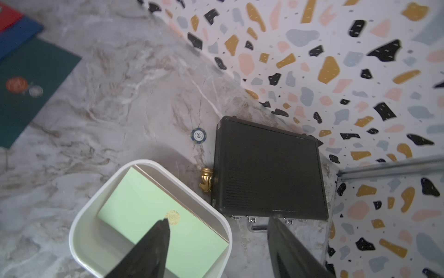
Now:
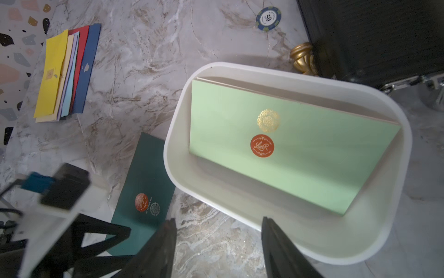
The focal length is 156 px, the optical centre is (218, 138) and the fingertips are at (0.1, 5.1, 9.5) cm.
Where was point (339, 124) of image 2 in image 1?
[207, 234]
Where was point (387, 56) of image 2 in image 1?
[236, 204]
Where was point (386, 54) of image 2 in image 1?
[236, 202]
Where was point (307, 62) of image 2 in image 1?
[208, 180]
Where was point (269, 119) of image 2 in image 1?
[173, 217]
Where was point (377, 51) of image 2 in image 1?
[234, 199]
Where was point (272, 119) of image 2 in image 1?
[175, 218]
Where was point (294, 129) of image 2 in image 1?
[185, 228]
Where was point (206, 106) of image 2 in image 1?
[132, 188]
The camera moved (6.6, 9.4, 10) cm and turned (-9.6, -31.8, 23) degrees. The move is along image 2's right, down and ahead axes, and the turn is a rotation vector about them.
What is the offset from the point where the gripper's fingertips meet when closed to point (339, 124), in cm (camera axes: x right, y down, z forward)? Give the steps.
Match in image 1: (207, 234)
Lens distortion: small, but non-square pixels can throw off triangulation
Depth by eye ≈ 15.5 cm
Right of the camera = (x - centre x) × depth / focal length = (339 - 218) × 15.5 / 156 = 12.0 cm
Down from the camera = (y - centre y) × depth / focal length = (124 - 138) × 15.5 / 156 = -1.4 cm
Offset = (right, down, depth) - fingertips = (12.0, -1.4, 15.5) - (0.1, 5.1, 9.5) = (11.9, -6.5, 6.0) cm
Is that point where the fingertips would close? no
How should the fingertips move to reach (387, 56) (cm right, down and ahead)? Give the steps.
Match in image 1: (236, 204)
Lens distortion: small, but non-square pixels can throw off triangulation
Depth by eye ≈ 15.1 cm
Right of the camera ≈ 16.4 cm
Down from the camera ≈ -7.4 cm
Offset = (right, down, depth) - fingertips = (16.4, -7.4, 15.1) - (0.1, 5.1, 9.5) = (16.3, -12.5, 5.6) cm
Is that point where the fingertips would close? no
